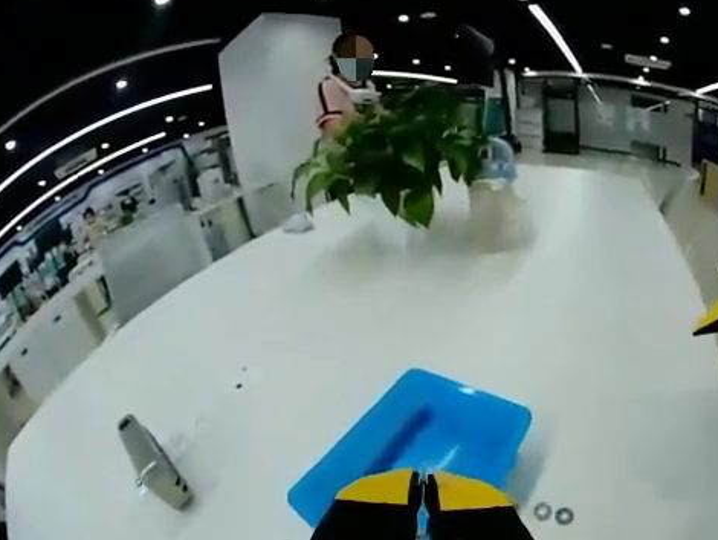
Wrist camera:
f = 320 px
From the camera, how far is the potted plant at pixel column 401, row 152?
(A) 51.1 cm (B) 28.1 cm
(A)
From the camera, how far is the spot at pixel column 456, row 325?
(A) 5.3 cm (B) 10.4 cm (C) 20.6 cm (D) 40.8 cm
(D)
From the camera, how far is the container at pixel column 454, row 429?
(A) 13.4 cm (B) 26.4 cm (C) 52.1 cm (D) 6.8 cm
(B)
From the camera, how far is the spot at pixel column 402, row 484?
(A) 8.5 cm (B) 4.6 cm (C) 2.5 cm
(A)
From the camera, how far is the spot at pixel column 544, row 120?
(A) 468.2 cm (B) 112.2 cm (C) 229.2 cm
(A)
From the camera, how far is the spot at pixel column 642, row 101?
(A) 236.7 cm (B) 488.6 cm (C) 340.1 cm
(C)
